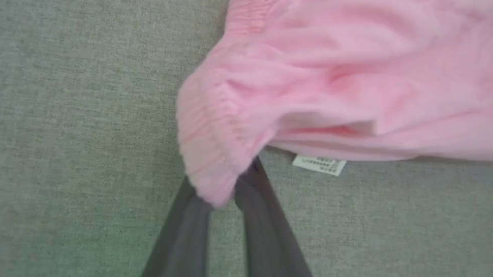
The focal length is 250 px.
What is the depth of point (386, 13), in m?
0.125
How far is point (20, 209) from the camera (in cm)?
10.0
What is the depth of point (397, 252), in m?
0.126
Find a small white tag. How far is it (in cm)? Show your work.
Pixel: (318, 165)
Edge pixels: (291, 162), (343, 168)
Size in pixels = √((343 − 291)² + (168 − 162)²) = 52 px
Actual size ≈ 2.8 cm
Distance from the camera = focal length × actual size / size in pixels = 250 × 2.8 / 52 = 13.5 cm
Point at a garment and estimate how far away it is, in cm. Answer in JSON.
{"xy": [374, 71], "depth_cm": 13.0}
